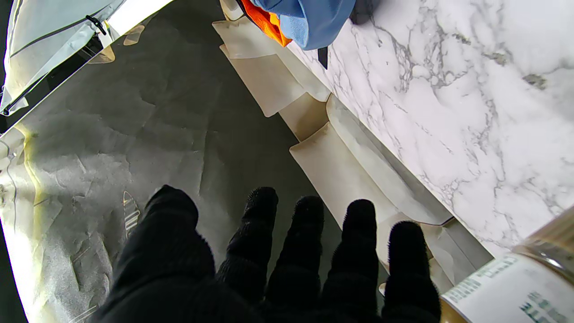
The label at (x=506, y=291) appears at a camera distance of 4.9 inches.
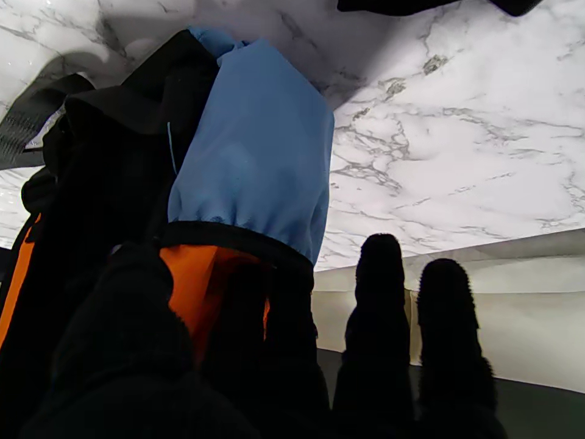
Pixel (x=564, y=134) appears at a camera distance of 8.7 inches.
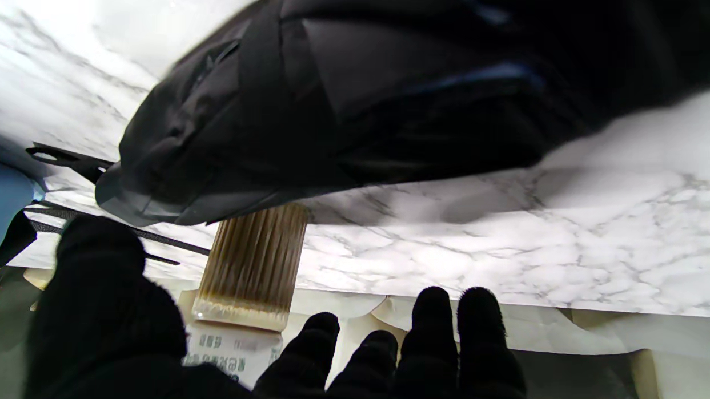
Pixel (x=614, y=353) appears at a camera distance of 20.8 inches.
